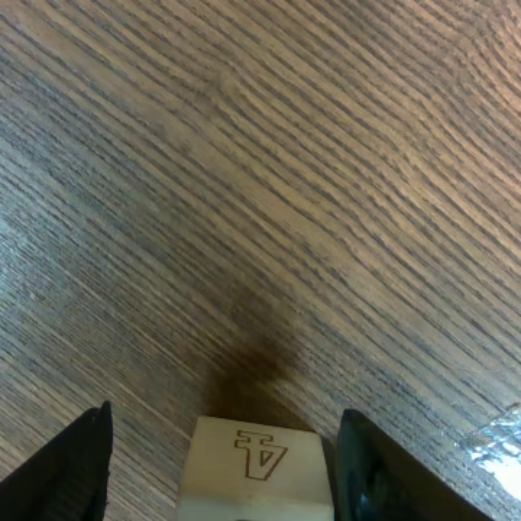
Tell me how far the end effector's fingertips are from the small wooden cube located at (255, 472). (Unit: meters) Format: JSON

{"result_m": 0.011}

